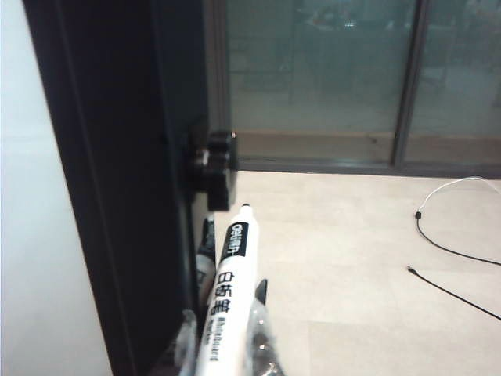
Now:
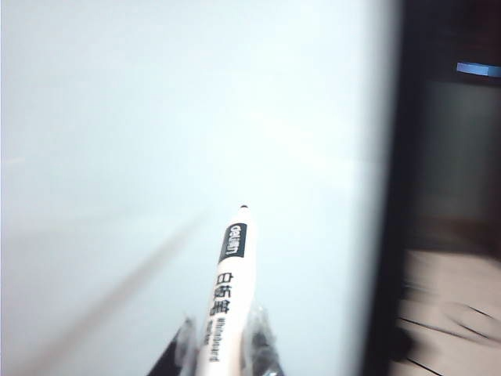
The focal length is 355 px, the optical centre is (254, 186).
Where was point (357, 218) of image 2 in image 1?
out of view
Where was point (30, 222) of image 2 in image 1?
out of view
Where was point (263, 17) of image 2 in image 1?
out of view
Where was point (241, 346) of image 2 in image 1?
moved
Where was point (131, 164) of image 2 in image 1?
out of view
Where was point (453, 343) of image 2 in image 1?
out of view
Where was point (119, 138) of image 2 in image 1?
out of view
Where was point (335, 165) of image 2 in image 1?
out of view
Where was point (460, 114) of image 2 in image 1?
out of view
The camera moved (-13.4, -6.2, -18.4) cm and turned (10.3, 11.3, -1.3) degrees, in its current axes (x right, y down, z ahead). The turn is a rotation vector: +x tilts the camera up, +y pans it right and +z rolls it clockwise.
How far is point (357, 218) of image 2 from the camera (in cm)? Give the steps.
Same point in image 1: out of view, so can't triangulate
Estimated depth: about 25.2 cm
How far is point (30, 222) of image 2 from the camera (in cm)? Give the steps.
Same point in image 1: out of view, so can't triangulate
Estimated depth: about 24.0 cm
